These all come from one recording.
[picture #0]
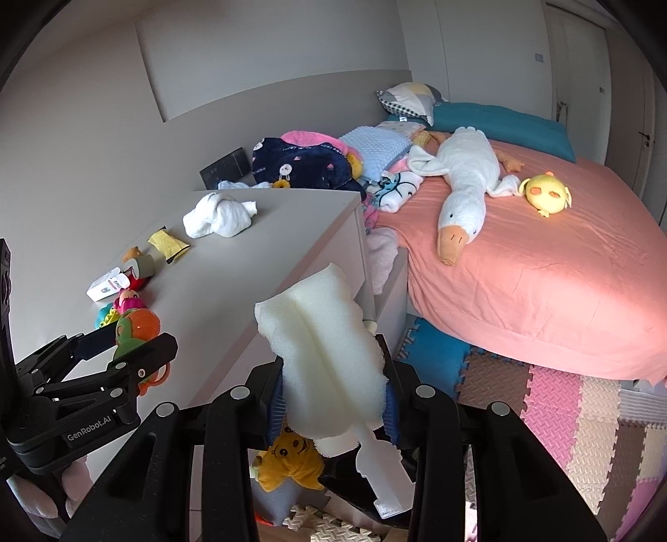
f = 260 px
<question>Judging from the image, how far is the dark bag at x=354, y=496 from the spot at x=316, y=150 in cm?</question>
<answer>90.9 cm.</answer>
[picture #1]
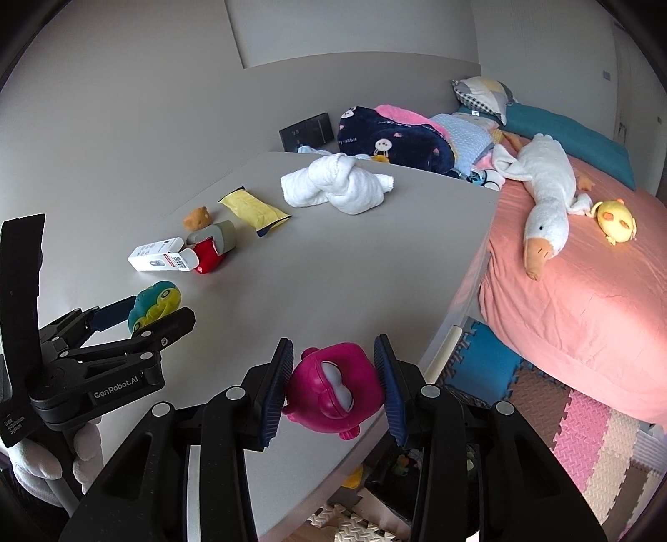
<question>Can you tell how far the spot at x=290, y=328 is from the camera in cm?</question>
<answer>19.8 cm.</answer>
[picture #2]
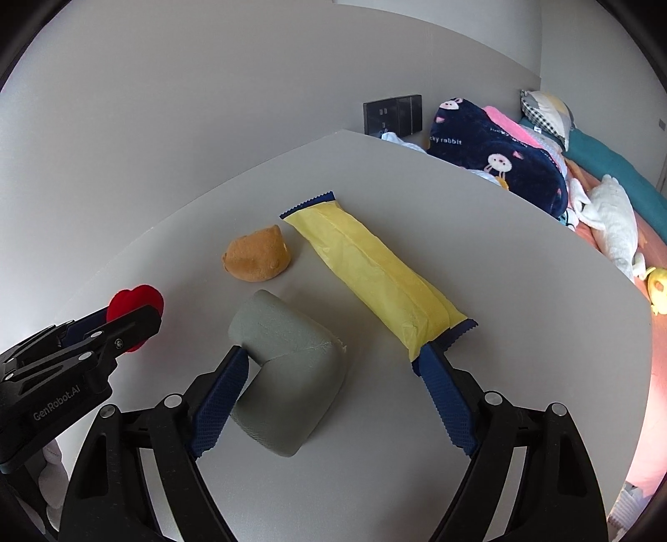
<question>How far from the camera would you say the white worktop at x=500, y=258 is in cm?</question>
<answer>16.3 cm.</answer>
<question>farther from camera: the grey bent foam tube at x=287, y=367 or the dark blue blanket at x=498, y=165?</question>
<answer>The dark blue blanket.</answer>
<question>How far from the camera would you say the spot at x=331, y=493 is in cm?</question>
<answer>8.8 cm.</answer>
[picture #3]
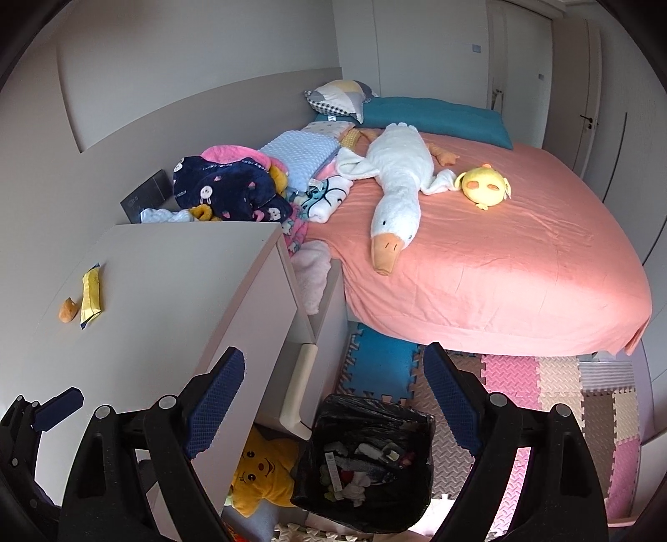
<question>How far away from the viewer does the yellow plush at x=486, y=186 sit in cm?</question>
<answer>76.3 cm.</answer>
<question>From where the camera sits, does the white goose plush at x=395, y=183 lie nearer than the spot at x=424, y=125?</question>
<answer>Yep.</answer>
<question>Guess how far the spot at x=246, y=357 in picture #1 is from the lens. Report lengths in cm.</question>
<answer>18.6 cm.</answer>
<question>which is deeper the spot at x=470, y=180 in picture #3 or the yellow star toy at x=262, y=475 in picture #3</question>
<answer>The spot at x=470, y=180 in picture #3.</answer>
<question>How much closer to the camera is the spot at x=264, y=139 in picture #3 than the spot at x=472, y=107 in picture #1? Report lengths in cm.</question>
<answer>16.3 cm.</answer>
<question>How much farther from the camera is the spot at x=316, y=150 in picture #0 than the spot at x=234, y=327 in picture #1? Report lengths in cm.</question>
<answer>39.4 cm.</answer>
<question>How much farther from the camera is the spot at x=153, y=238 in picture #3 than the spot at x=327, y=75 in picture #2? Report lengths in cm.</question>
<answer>9.5 cm.</answer>
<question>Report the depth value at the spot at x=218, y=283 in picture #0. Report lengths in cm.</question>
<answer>28.4 cm.</answer>
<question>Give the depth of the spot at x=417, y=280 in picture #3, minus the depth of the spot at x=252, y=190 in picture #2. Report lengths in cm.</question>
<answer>45.3 cm.</answer>
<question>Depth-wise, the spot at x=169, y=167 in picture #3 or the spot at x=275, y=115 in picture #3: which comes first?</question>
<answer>The spot at x=169, y=167 in picture #3.</answer>
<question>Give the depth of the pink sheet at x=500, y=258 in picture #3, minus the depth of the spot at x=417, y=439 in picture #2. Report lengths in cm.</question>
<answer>54.2 cm.</answer>
